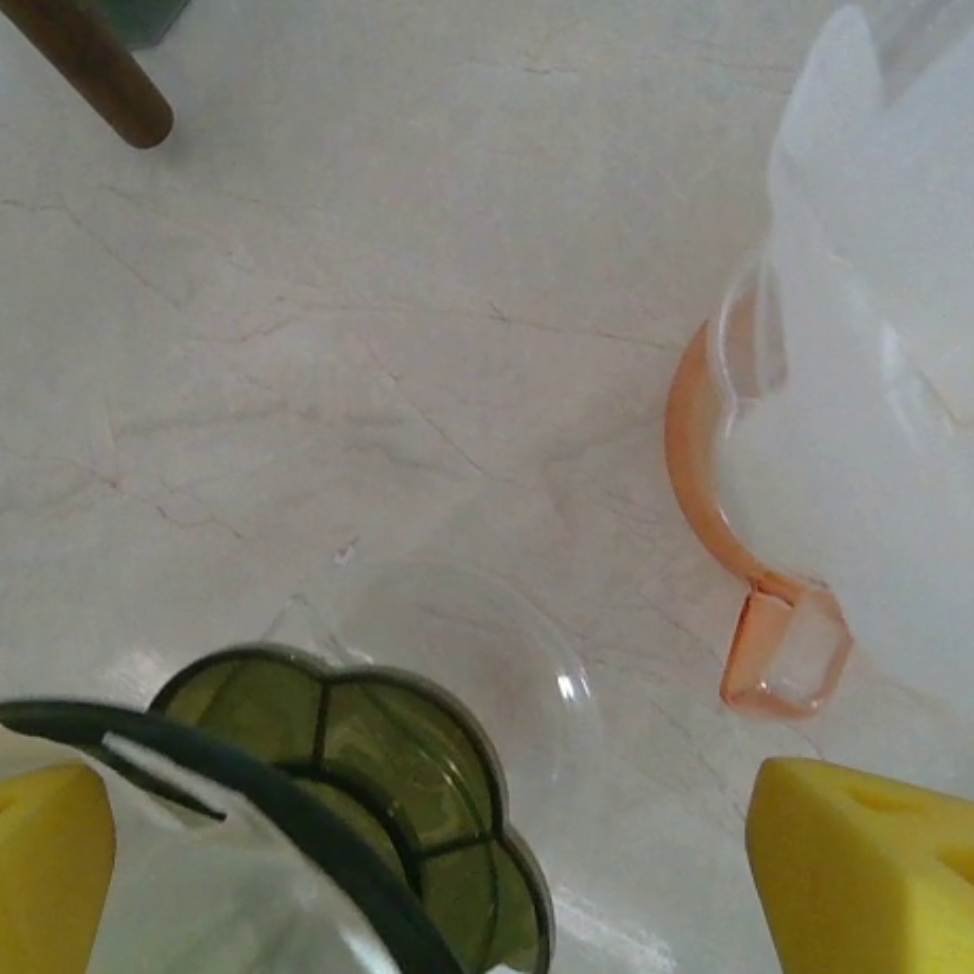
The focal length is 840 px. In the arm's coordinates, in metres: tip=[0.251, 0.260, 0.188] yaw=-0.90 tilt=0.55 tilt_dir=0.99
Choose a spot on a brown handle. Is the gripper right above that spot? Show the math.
Brown handle: pixel (79, 64)
Going straight down, the gripper lands at: (527, 634)
Error right in the image ≈ -0.120 m
Error up in the image ≈ 0.166 m
Image right, in the arm's axes = (cos(yaw), sin(yaw)) = (cos(-0.90), sin(-0.90)) = (0.622, -0.783)
Image up, in the arm's axes = (-sin(yaw), cos(yaw)) = (0.783, 0.622)
Move = error right * image right + error up * image up = -0.120 * (0.622, -0.783) + 0.166 * (0.783, 0.622) = (0.055, 0.197) m
New position = tip + move = (0.251, 0.260) + (0.055, 0.197) = (0.306, 0.457) m
Length of the move = sqrt(0.055^2 + 0.197^2) = 0.205 m
Lined up (within 0.02 m)? 0.205 >= 0.02, so no
